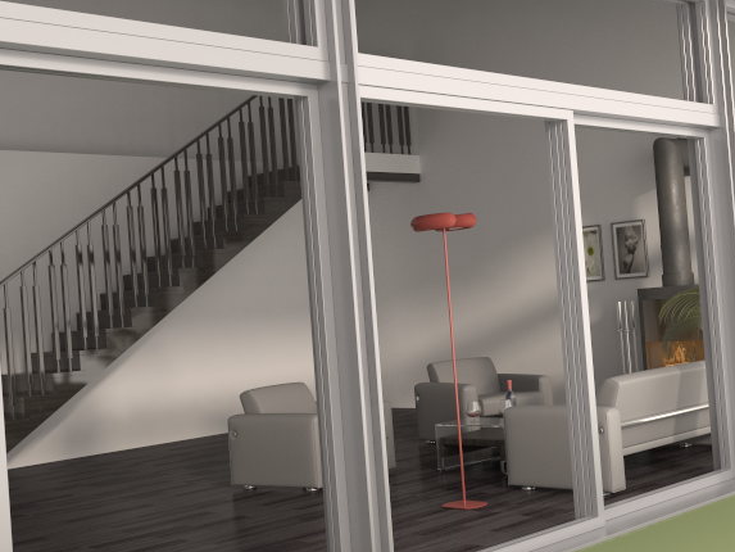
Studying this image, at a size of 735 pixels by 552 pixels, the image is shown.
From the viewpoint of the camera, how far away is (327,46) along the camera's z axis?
15.7 feet

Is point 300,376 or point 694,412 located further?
point 300,376

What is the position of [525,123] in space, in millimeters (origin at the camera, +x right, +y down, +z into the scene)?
(1719, -1655, 12294)

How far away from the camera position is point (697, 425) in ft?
25.4

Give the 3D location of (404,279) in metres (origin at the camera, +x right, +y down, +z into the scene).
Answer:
(0.45, 0.04, 13.72)

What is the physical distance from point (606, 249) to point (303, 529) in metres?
5.96

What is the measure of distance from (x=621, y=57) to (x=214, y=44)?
25.5 ft

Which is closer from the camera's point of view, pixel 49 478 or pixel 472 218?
pixel 472 218

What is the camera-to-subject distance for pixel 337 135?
477 centimetres

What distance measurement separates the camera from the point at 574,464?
598 cm

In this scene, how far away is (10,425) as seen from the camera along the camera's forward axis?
982cm

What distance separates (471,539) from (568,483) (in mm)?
1272

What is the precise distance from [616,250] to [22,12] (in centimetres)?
848

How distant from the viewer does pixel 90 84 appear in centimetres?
1283

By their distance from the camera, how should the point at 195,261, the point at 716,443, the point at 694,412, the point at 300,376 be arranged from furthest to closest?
1. the point at 300,376
2. the point at 195,261
3. the point at 694,412
4. the point at 716,443

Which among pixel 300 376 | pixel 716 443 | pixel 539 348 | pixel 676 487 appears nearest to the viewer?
pixel 676 487

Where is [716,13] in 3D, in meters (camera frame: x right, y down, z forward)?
(2.19, -1.65, 7.02)

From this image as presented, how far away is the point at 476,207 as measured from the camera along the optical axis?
12847mm

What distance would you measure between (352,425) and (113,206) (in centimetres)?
645

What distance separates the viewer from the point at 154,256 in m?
11.9

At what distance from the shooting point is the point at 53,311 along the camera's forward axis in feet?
33.3

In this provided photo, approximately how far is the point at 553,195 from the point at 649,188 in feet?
18.0

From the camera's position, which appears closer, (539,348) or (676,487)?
(676,487)
